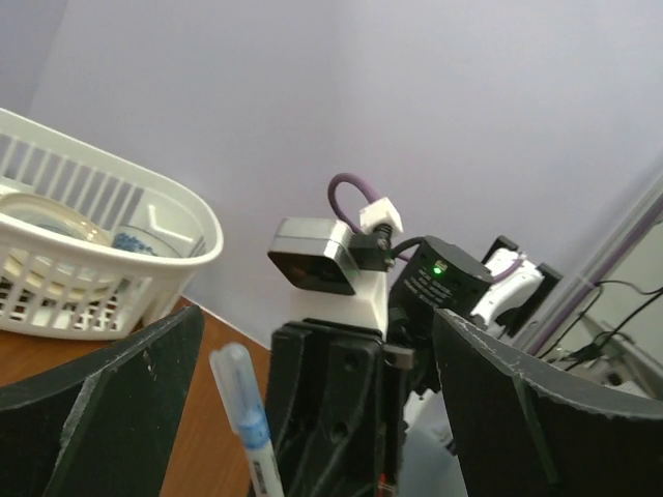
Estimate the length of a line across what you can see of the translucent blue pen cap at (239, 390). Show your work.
Actual span ≈ 1.3 cm
Edges: (222, 396), (257, 385)
Apparent span = √((257 − 222)² + (396 − 385)²) = 37 px
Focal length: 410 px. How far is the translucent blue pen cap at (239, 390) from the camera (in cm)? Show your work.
Depth = focal length × actual span / apparent span = 410 × 1.3 / 37 = 14.4 cm
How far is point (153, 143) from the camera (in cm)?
74.9
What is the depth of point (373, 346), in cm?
19.8
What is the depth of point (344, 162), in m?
0.718
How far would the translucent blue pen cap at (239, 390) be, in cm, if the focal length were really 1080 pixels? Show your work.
Depth = focal length × actual span / apparent span = 1080 × 1.3 / 37 = 37.9 cm
